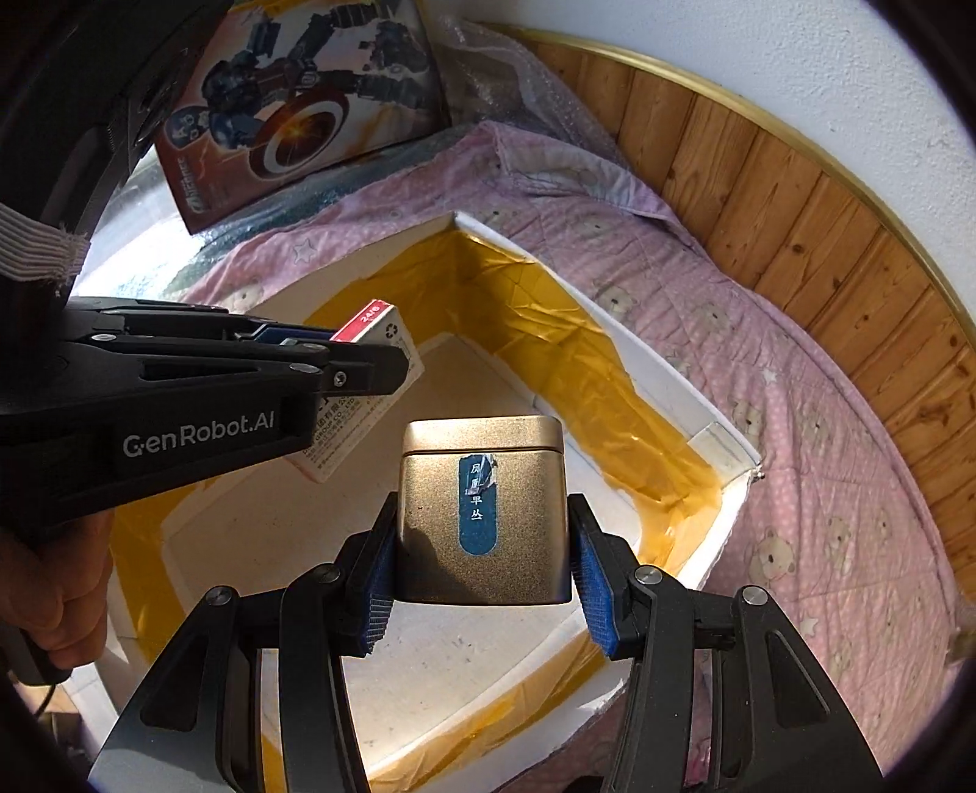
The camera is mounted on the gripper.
teleop here, will the gold tin fit between the pads at 7.9 cm open?
Yes
Determine whether the gold tin or the box seen at (316, 108) is closer to the camera.
The gold tin
